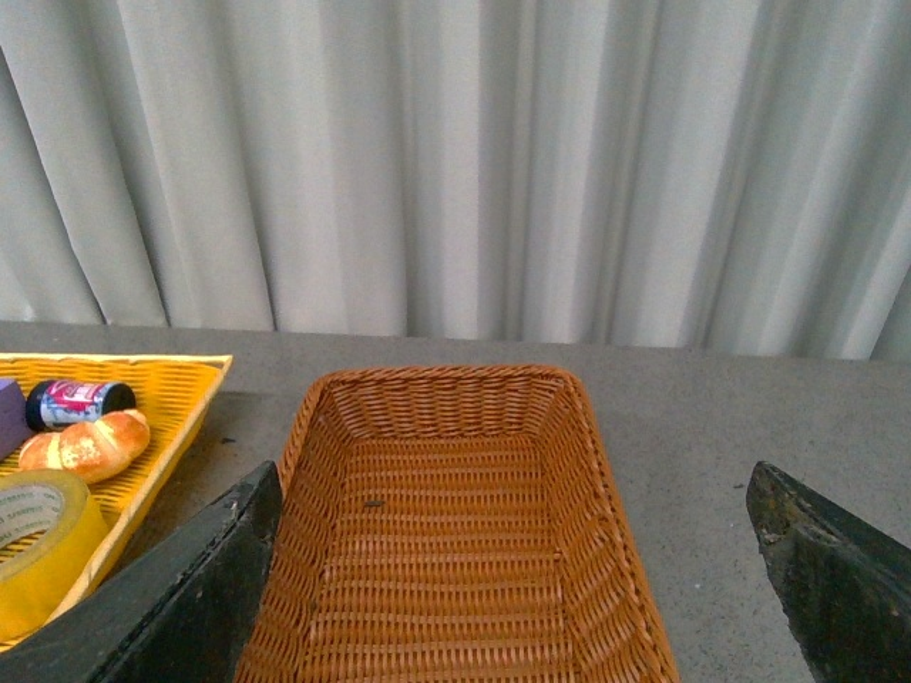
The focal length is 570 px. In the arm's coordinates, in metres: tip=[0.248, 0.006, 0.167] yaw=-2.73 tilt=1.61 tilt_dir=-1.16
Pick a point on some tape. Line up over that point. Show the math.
Tape: at (49, 501)
Going straight down, the gripper lands: below the image
Gap right in the image ≈ -0.305 m
Gap up in the image ≈ 0.223 m
Image right, in the arm's axes = (cos(yaw), sin(yaw)) = (cos(-2.73), sin(-2.73)) = (-0.916, -0.400)
Image up, in the arm's axes = (-sin(yaw), cos(yaw)) = (0.400, -0.916)
Move = gap right * image right + gap up * image up = -0.305 * (-0.916, -0.400) + 0.223 * (0.400, -0.916) = (0.369, -0.082) m
Target = tip + move = (0.248, 0.006) + (0.369, -0.082) = (0.617, -0.076) m
Length of the move = sqrt(0.369^2 + (-0.082)^2) = 0.378 m
Lined up before the move (within 0.02 m)? 0.378 >= 0.02, so no
